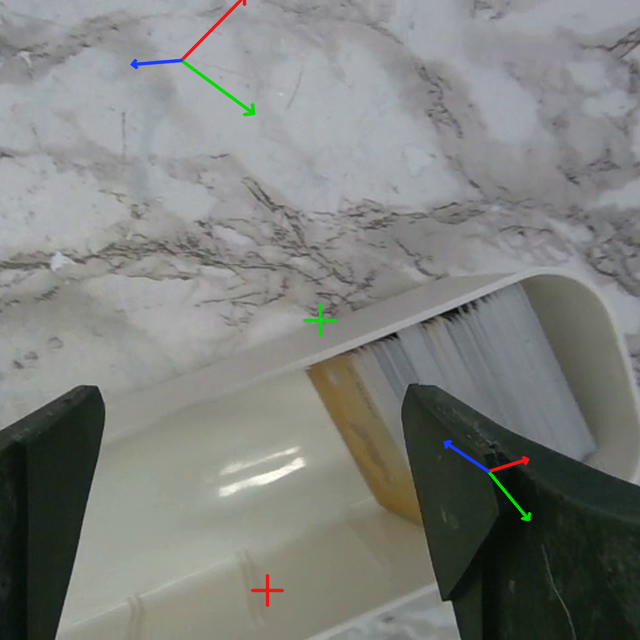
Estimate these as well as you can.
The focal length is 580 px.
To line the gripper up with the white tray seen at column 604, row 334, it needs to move 14.1 cm right.
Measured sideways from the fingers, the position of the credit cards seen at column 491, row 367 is 9.3 cm right.
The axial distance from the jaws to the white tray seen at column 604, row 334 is 6.5 cm.
